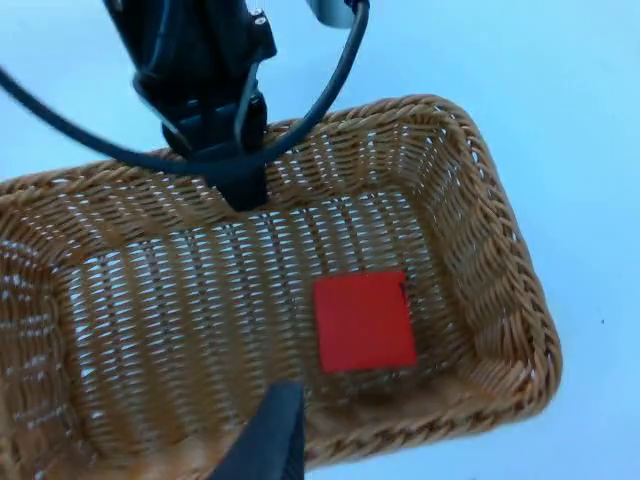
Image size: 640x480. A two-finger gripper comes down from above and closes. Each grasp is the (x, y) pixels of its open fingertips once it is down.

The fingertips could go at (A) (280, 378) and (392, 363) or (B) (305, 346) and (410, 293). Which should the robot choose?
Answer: B

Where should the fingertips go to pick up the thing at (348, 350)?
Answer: [[301, 334], [418, 325]]

